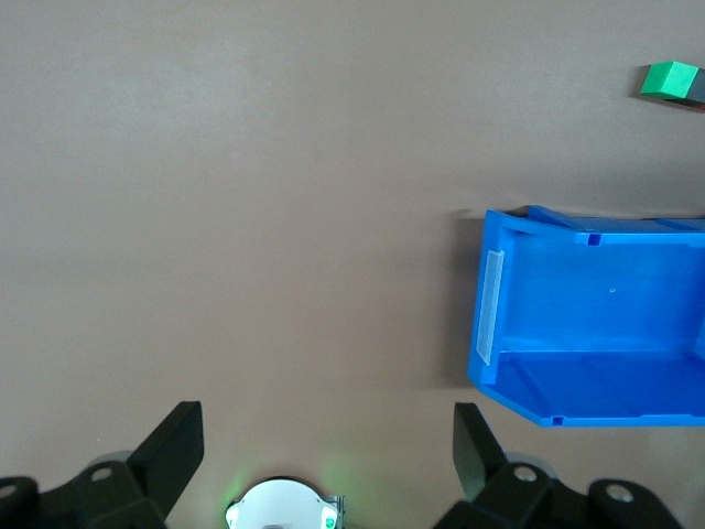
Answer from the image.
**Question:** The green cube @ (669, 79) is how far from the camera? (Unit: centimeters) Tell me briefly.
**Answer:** From the viewpoint of this photo, the green cube @ (669, 79) is 49.2 centimeters away.

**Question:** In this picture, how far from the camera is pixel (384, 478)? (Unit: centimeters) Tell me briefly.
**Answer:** From the viewpoint of this photo, pixel (384, 478) is 70.8 centimeters away.

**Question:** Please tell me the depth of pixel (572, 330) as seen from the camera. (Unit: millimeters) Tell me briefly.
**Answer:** Pixel (572, 330) sits 623 millimeters from the camera.

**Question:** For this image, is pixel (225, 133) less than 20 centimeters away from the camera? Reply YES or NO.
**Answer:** NO

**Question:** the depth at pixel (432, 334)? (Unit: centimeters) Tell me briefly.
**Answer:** Relative to the camera, pixel (432, 334) sits at a depth of 62.6 centimeters.

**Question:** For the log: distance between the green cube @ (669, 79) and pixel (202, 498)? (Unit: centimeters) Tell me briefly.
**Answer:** The actual distance between the green cube @ (669, 79) and pixel (202, 498) is close to 90.0 centimeters.

